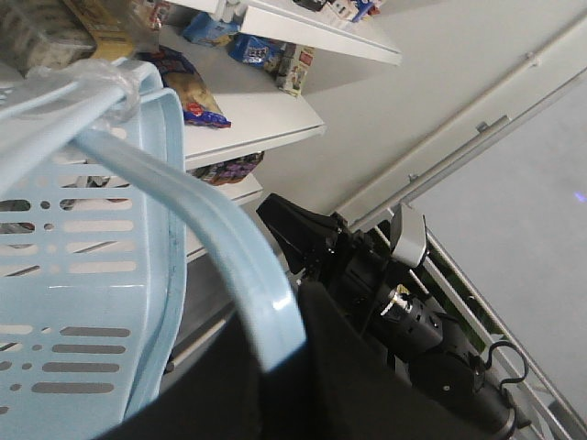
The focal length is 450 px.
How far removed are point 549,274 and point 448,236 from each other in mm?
231

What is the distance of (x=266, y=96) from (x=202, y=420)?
1.17 metres

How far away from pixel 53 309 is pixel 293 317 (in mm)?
273

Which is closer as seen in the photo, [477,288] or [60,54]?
[60,54]

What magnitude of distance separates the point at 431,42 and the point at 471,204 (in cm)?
50.9

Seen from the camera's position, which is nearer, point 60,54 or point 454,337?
point 454,337

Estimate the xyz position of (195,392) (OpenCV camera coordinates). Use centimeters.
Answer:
(-1.4, 2.9, 6.9)

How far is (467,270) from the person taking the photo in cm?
113.2

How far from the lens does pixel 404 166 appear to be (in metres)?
1.42

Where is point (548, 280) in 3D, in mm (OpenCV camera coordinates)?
(607, 188, 1050)

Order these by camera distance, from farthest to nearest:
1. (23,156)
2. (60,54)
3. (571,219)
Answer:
1. (571,219)
2. (60,54)
3. (23,156)

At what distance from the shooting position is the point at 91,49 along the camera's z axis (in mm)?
612

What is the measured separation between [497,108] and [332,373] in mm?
1374

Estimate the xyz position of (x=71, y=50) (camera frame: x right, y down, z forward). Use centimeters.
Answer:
(-27.6, -19.2, 58.7)

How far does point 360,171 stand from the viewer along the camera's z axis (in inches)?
58.82

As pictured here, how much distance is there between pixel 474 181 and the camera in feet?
3.56

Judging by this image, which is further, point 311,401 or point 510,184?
point 510,184

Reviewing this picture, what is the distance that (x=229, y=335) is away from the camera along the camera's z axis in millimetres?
86

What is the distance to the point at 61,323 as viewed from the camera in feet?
1.00

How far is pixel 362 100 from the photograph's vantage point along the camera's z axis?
4.684ft

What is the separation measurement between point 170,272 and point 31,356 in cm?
10.0

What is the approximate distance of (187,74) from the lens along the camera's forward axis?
0.90 meters

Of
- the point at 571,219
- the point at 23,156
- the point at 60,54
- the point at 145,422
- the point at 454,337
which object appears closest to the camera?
the point at 145,422
